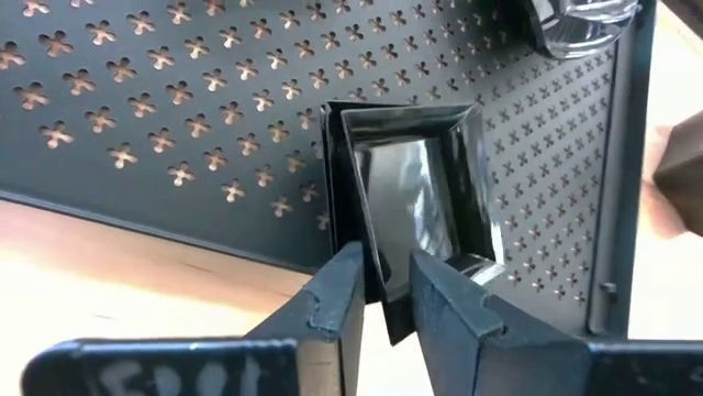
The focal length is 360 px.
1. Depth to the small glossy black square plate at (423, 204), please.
roughly 5.0 inches
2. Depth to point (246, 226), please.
roughly 4.5 inches
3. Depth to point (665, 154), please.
roughly 8.9 inches
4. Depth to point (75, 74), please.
roughly 3.9 inches
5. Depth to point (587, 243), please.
roughly 7.3 inches
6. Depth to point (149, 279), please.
roughly 4.0 inches
